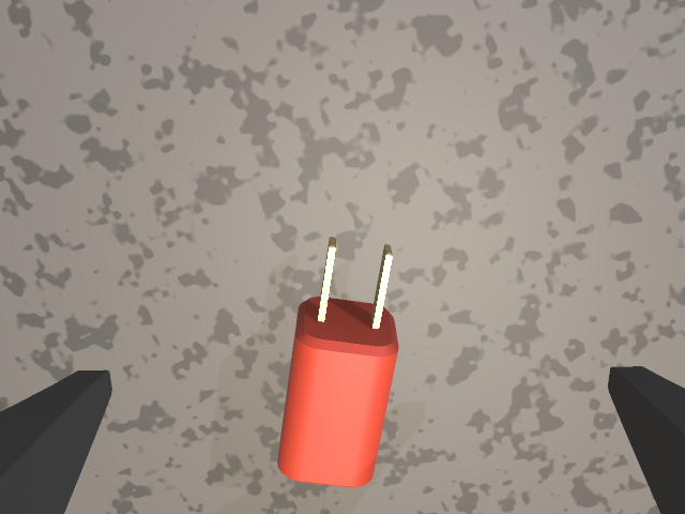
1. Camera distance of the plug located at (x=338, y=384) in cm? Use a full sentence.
From the viewpoint of this photo, the plug located at (x=338, y=384) is 15.9 centimeters away.
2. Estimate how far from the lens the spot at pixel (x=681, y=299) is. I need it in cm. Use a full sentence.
The distance from the camera to the spot at pixel (x=681, y=299) comes out to 18.0 centimeters.
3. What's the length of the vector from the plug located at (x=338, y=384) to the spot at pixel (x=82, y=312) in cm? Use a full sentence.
Measured in 3D, the distance from the plug located at (x=338, y=384) to the spot at pixel (x=82, y=312) is 7.0 centimeters.
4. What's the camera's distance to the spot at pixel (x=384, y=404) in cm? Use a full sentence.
The spot at pixel (x=384, y=404) has a depth from the camera of 16.3 centimeters.
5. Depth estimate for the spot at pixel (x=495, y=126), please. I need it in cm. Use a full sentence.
The spot at pixel (x=495, y=126) has a depth from the camera of 16.3 centimeters.
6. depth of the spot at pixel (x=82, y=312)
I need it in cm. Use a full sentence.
The depth of the spot at pixel (x=82, y=312) is 18.0 centimeters.
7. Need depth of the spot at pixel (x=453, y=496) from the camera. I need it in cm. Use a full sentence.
The spot at pixel (x=453, y=496) lies at roughly 20.2 centimeters from the camera.
